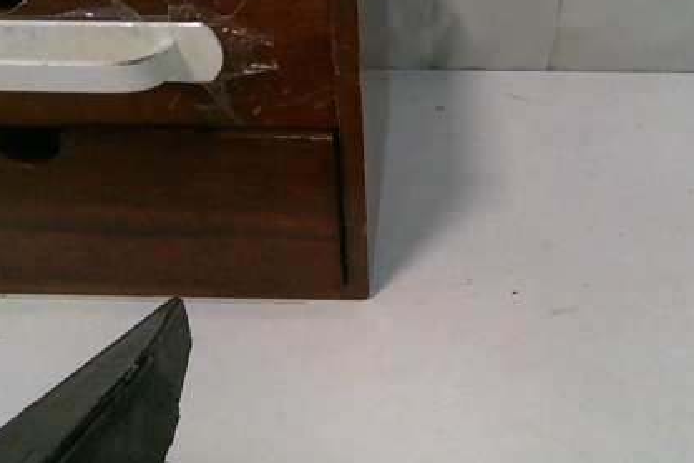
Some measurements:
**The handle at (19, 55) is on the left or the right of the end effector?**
Relative to the gripper, the handle at (19, 55) is on the left.

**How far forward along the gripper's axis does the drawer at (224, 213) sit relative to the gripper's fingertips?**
Along where the gripper points, the separation between its tips and the drawer at (224, 213) is 224 millimetres.

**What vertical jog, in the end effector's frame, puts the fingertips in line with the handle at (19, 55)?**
For the arm to point straight at the handle at (19, 55), its up/down shift in gripper coordinates is 36 millimetres down.

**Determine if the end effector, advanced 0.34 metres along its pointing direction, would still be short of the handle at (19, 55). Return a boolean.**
false

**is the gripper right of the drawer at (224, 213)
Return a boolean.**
true

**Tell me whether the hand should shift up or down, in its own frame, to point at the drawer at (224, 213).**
To aim directly at the drawer at (224, 213), the end effector must shift, in its own frame, down.

